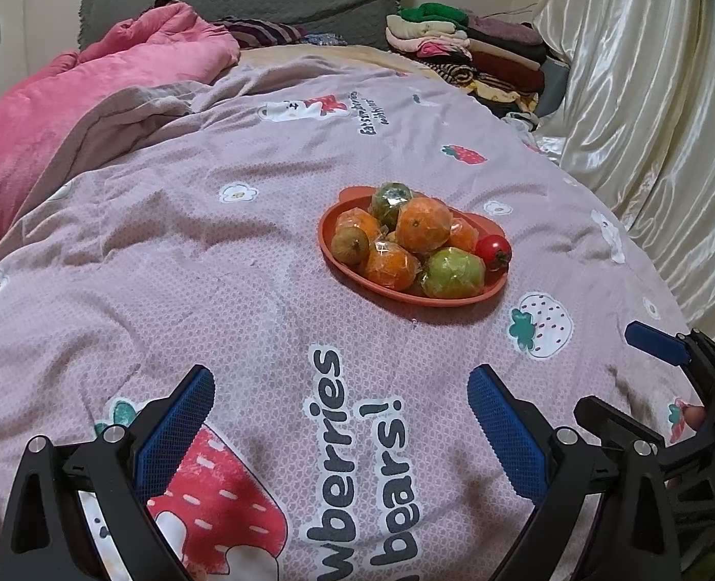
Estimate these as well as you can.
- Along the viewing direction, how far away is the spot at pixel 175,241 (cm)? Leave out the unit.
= 22.6
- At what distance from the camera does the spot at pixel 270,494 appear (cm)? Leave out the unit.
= 12.6
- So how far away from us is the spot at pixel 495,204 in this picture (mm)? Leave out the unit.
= 315
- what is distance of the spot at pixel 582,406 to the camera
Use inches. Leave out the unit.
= 4.6
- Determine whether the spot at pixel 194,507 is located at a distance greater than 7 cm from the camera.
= Yep
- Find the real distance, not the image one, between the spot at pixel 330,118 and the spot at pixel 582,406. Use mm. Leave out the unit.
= 459
